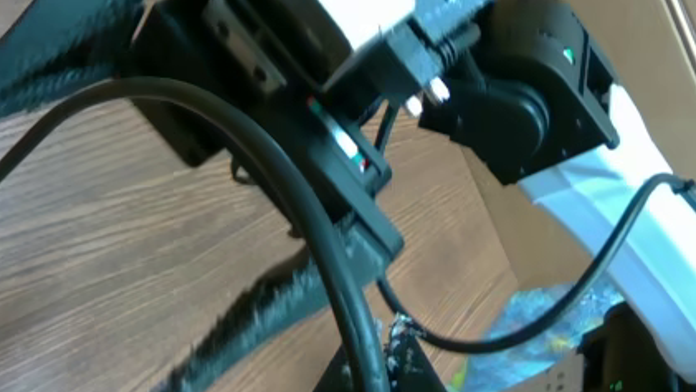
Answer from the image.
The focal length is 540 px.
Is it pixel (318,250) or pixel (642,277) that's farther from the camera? pixel (642,277)
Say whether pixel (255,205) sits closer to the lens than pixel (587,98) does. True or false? false
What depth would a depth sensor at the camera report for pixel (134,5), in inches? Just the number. 7.0
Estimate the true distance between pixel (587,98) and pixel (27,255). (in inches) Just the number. 17.7
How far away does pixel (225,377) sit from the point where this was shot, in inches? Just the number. 22.1
